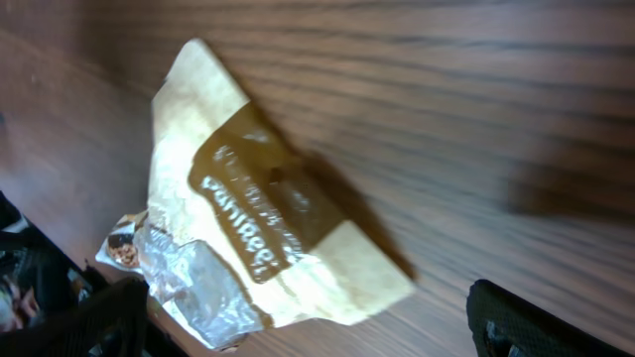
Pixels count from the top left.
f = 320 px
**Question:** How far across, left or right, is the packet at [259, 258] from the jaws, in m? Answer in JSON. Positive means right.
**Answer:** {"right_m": -0.03}

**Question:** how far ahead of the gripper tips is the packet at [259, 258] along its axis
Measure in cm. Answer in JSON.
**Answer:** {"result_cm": 6}

